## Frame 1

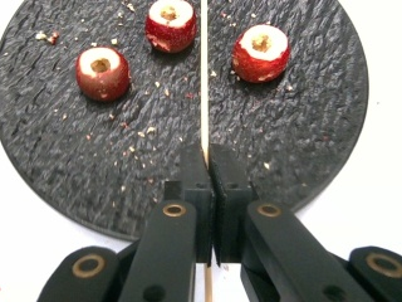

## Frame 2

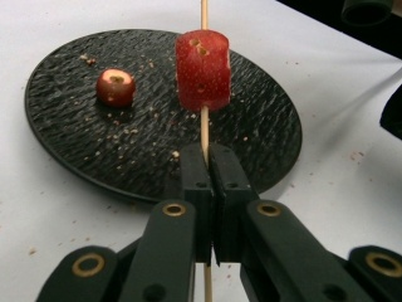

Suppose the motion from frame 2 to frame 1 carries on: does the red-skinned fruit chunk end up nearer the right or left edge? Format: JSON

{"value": "right"}

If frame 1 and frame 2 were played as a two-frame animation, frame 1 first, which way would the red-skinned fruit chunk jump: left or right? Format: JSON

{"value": "left"}

